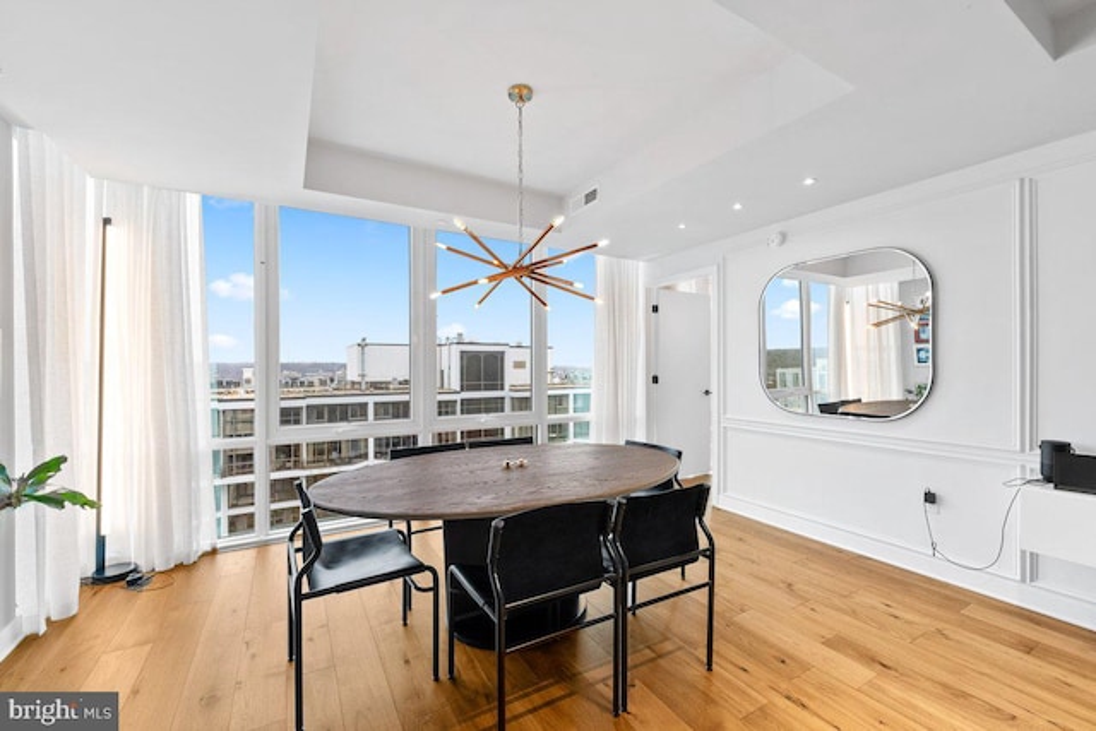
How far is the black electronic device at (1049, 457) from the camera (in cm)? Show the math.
Endpoints: (1051, 439), (1051, 482)
Physical span ≈ 21.7 cm
Span in pixels = 482 − 439 = 43 px
Focal length ≈ 470 px
Depth = focal length × physical span / span in pixels = 470 × 21.7 / 43 = 237.2 cm
